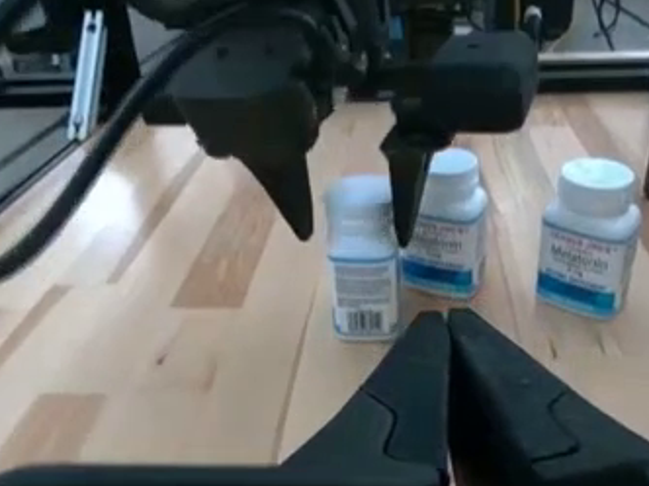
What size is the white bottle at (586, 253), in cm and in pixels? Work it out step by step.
Real size ≈ 9.0 cm
Endpoints: (577, 313), (601, 159)
Size in the image = √((601 − 577)² + (313 − 159)²) = 156 px
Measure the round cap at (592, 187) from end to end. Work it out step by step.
Real size ≈ 3.8 cm
Endpoints: (558, 187), (632, 187)
Size in the image = 632 − 558 = 74 px
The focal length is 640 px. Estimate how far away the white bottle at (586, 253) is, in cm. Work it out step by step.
Distance = focal length × real size ÷ size in the image = 640 × 9.0 ÷ 156 = 36.9 cm
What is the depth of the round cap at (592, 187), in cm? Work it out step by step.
Distance = focal length × real size ÷ size in the image = 640 × 3.8 ÷ 74 = 32.9 cm
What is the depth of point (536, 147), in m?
0.59
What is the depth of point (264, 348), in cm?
35.4
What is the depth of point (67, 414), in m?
0.31
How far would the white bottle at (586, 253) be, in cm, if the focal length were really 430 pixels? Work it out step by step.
Distance = focal length × real size ÷ size in the image = 430 × 9.0 ÷ 156 = 24.8 cm
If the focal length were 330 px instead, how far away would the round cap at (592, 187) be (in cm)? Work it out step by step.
Distance = focal length × real size ÷ size in the image = 330 × 3.8 ÷ 74 = 16.9 cm
